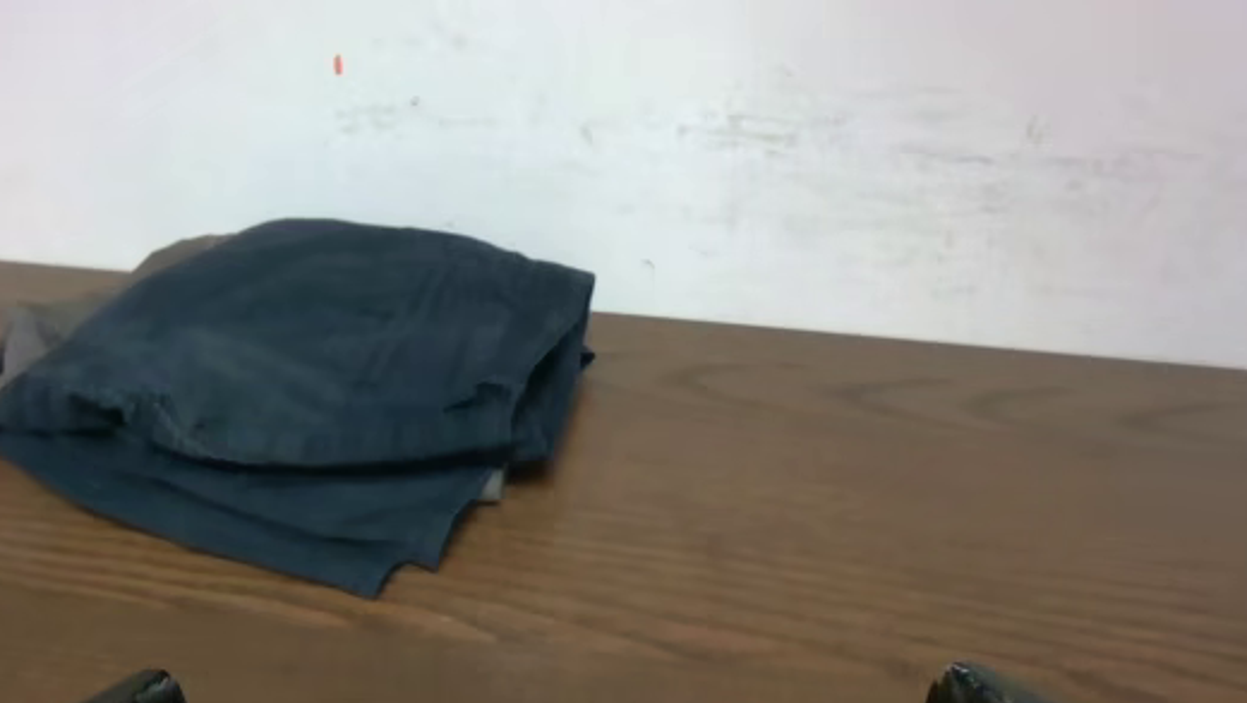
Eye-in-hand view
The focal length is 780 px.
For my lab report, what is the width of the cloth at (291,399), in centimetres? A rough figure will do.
approximately 24 centimetres
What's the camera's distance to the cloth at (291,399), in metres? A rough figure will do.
approximately 0.37 metres
